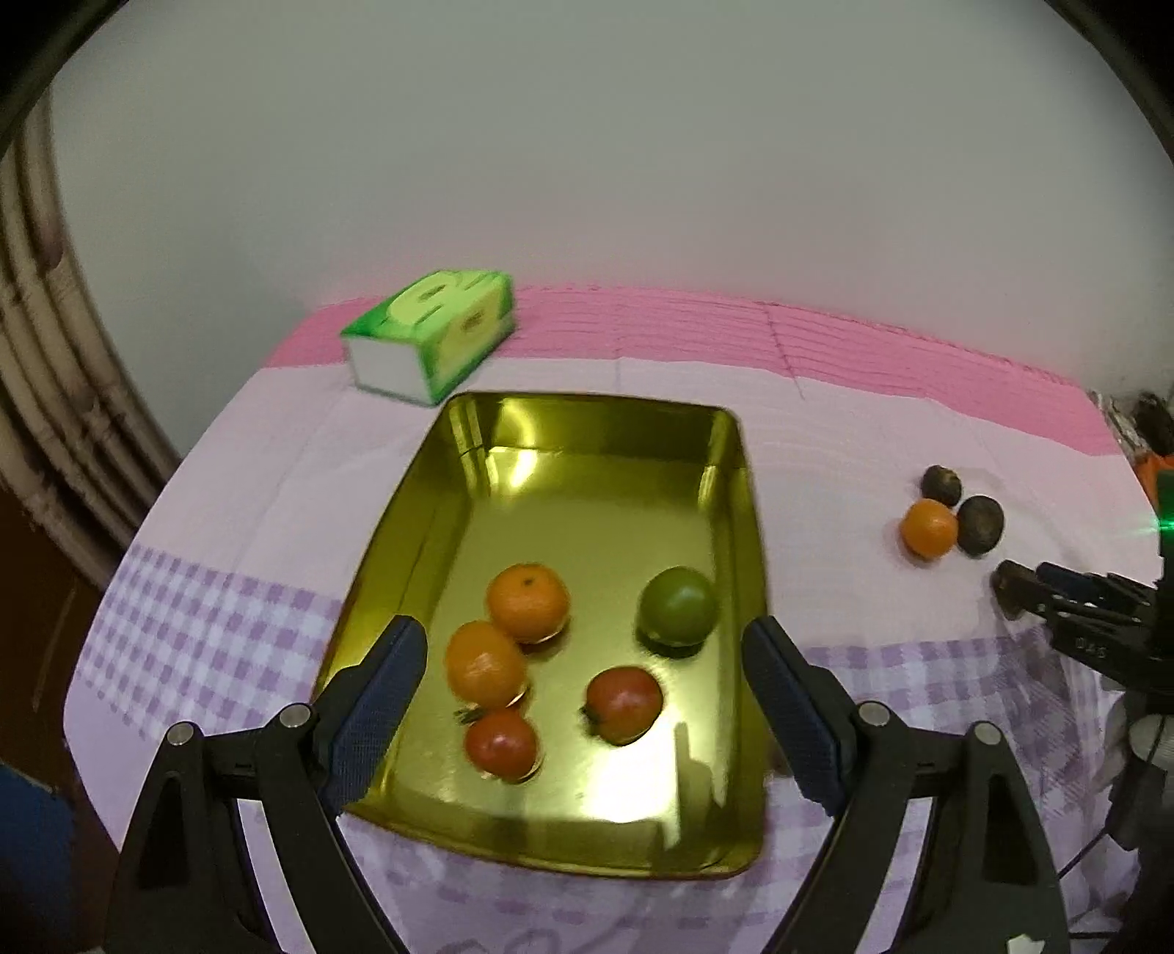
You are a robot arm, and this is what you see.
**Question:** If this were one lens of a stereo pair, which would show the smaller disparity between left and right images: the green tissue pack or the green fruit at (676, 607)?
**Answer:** The green tissue pack

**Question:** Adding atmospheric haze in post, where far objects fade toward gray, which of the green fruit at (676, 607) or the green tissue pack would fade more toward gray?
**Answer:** The green tissue pack

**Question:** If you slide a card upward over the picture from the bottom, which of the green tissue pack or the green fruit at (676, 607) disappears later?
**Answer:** The green tissue pack

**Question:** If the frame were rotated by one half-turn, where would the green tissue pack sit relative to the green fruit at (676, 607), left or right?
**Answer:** Right

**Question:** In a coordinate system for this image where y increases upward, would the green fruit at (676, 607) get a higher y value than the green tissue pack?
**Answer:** No

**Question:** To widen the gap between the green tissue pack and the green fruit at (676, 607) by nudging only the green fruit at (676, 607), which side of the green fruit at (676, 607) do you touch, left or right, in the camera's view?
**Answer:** Left

